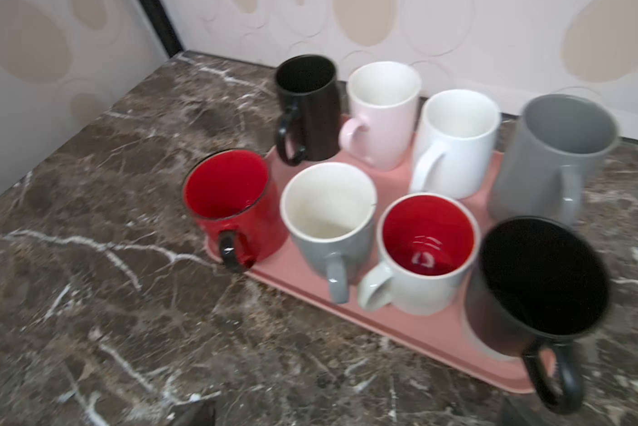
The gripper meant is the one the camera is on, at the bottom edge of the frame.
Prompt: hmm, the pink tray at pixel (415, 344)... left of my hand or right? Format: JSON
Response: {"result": "right"}

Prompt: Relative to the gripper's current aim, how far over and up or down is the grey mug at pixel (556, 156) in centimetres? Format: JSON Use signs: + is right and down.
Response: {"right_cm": 17.1, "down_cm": -3.2}

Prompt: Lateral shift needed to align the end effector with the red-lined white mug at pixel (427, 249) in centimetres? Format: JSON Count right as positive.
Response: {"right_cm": 7.8}

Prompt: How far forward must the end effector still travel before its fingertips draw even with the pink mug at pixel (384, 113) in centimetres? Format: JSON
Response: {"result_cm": 28.3}

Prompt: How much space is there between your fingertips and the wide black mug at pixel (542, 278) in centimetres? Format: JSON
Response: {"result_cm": 22.9}

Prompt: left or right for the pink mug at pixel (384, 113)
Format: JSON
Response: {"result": "right"}

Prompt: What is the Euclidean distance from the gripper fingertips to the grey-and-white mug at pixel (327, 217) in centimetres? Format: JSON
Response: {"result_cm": 22.7}

